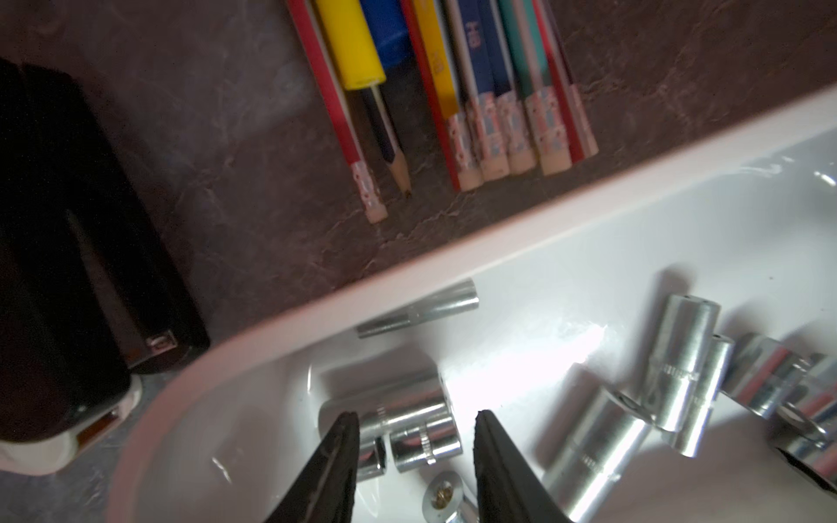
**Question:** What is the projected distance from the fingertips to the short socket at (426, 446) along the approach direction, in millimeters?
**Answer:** about 5mm

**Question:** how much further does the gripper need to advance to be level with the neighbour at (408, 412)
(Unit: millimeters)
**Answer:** about 10mm

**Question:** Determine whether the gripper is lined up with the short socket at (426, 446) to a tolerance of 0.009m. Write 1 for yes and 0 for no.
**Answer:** 0

